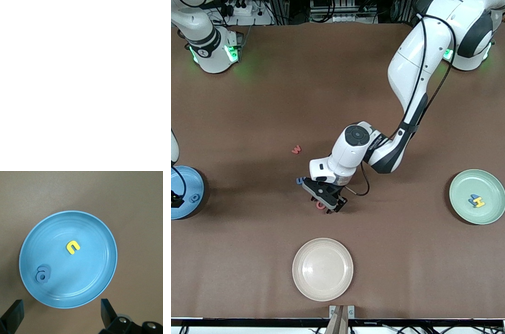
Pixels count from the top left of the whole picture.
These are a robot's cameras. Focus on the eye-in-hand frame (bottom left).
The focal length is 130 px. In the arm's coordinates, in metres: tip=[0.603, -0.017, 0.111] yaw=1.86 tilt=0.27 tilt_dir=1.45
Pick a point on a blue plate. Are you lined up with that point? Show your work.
Blue plate: pixel (97, 283)
Going straight down, the gripper lands at: (52, 270)
Gap right in the picture ~ 0.101 m
Gap up in the picture ~ -0.037 m
Picture right, in the arm's axes = (cos(yaw), sin(yaw)) = (cos(1.86), sin(1.86)) = (-0.285, 0.958)
Picture up, in the arm's axes = (-sin(yaw), cos(yaw)) = (-0.958, -0.285)
Move = gap right * picture right + gap up * picture up = 0.101 * (-0.285, 0.958) + (-0.037) * (-0.958, -0.285) = (0.007, 0.107) m
Goal = tip + move = (0.603, -0.017) + (0.007, 0.107) = (0.610, 0.090) m
Distance to move = sqrt(0.007**2 + 0.107**2) = 0.107 m
Lined up (within 0.02 m)? 0.107 >= 0.02, so no
